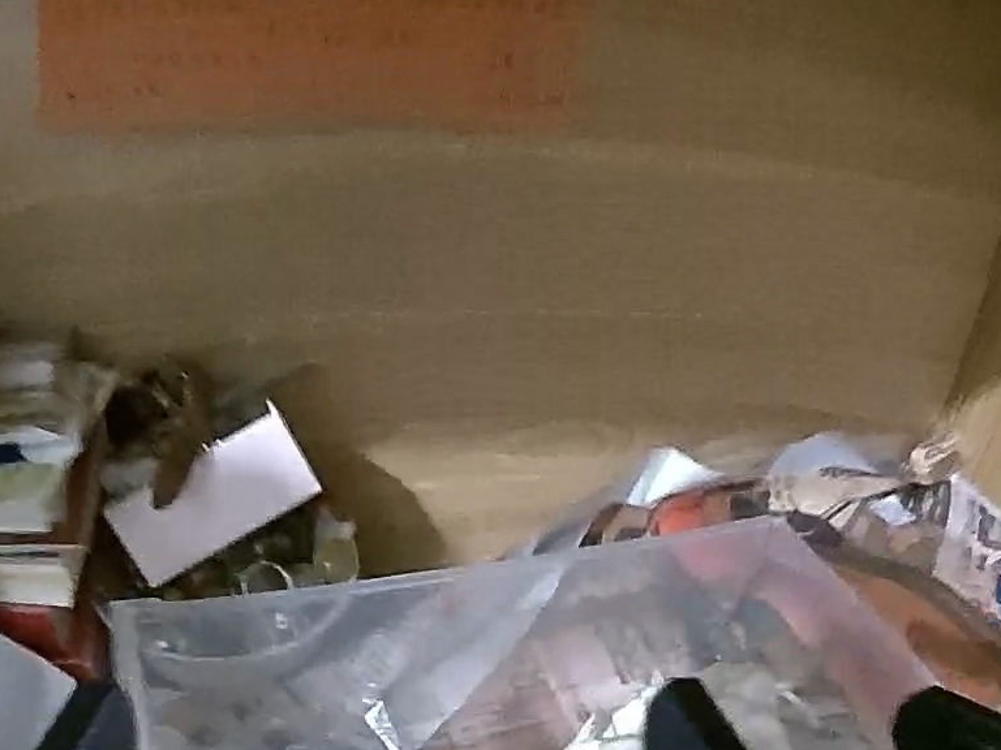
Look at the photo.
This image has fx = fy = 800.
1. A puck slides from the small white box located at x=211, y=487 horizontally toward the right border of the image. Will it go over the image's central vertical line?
yes
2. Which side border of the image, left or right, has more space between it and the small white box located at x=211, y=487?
right
